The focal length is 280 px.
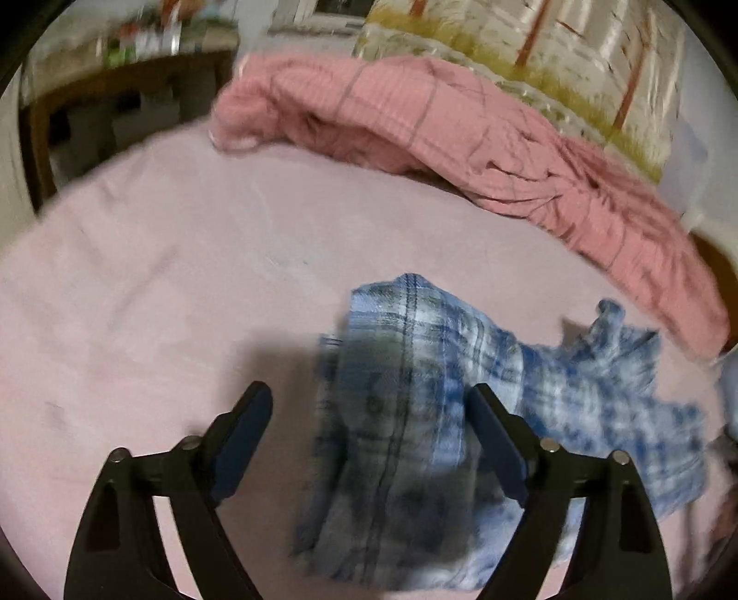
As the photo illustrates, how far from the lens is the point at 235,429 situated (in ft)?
0.260

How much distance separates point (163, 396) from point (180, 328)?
5.3 cm

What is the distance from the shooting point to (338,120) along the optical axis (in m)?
0.343

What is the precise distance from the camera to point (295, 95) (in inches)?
12.23

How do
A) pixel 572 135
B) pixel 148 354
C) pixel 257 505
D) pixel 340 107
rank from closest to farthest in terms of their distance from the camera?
1. pixel 257 505
2. pixel 148 354
3. pixel 340 107
4. pixel 572 135

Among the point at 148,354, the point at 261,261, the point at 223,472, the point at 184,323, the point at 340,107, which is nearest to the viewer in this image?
the point at 223,472

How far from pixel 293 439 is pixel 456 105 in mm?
488

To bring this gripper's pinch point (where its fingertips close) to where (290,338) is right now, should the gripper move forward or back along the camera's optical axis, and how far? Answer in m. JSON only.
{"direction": "forward", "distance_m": 0.052}

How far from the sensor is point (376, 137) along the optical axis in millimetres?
384

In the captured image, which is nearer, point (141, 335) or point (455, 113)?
point (141, 335)

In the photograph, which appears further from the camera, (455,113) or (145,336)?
(455,113)

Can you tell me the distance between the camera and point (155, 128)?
2.590ft

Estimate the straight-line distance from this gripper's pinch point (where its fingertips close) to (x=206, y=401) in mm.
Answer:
89

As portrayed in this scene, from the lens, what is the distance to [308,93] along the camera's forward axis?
310mm

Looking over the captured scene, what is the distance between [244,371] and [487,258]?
299 mm

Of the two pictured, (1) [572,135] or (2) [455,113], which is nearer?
(2) [455,113]

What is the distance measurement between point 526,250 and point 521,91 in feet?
2.671

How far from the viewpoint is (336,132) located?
39.4cm

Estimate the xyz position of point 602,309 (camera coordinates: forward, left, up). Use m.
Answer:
(0.226, -0.252, 0.000)

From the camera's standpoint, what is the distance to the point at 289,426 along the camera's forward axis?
14.1 cm

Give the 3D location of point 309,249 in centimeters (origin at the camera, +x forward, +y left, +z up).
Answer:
(24.9, 5.2, 5.3)

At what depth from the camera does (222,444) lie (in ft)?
0.228

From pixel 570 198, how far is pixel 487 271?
0.376m

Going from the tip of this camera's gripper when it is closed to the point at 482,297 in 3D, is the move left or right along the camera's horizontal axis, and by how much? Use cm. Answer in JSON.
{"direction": "right", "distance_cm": 11.7}

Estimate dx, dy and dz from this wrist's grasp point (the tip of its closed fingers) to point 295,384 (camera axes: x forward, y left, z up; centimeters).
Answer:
(3.0, 4.2, -1.0)

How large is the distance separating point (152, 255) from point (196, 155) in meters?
0.261

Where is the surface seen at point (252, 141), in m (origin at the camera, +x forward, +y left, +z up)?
(0.380, 0.188, 0.275)
